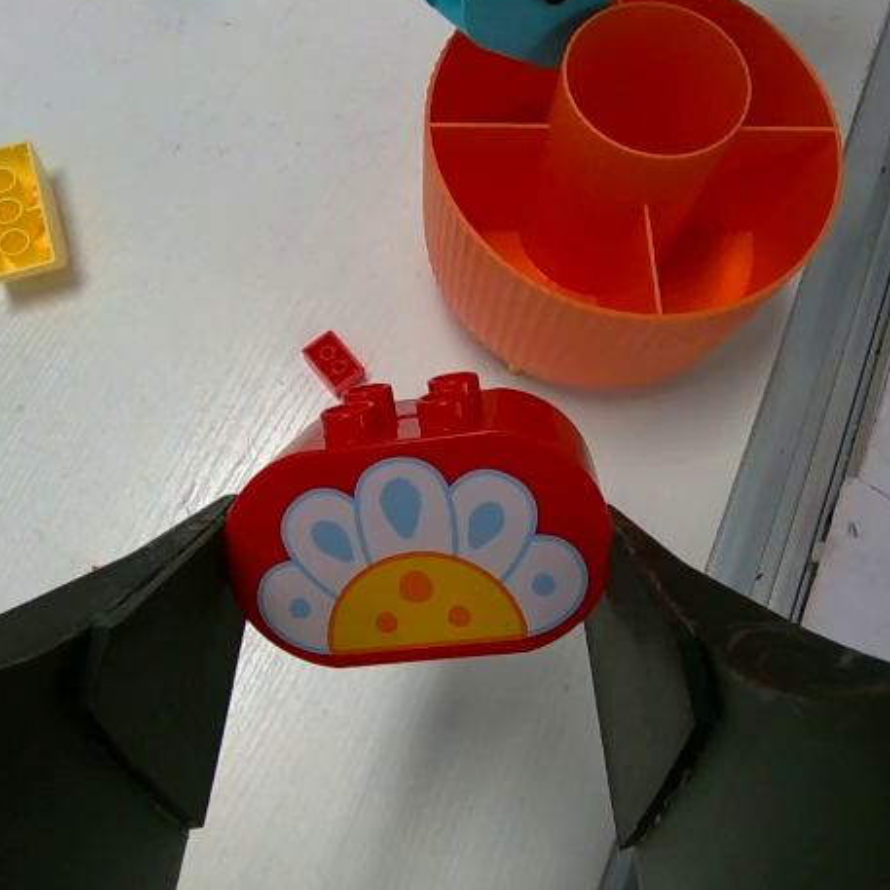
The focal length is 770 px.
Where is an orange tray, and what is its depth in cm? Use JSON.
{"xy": [622, 197], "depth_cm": 25.4}
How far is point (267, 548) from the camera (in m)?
0.124
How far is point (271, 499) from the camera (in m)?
0.122
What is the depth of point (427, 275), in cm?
35.2
